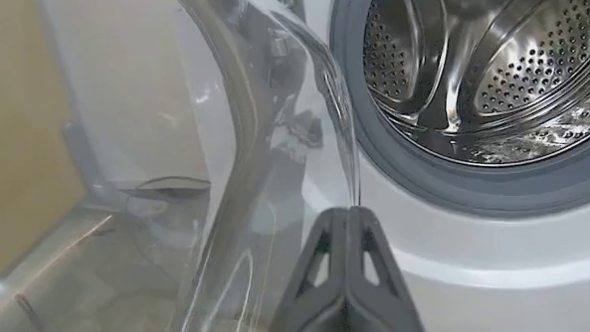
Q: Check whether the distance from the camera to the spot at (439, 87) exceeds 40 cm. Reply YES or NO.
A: YES.
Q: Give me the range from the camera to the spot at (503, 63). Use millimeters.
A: 737 mm.
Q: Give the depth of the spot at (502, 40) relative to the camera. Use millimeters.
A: 722 mm.
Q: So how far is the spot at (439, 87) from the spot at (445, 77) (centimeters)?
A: 2.2 cm.
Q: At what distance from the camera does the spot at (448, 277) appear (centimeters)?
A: 49.8 cm.
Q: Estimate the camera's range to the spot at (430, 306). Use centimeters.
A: 51.5 cm.
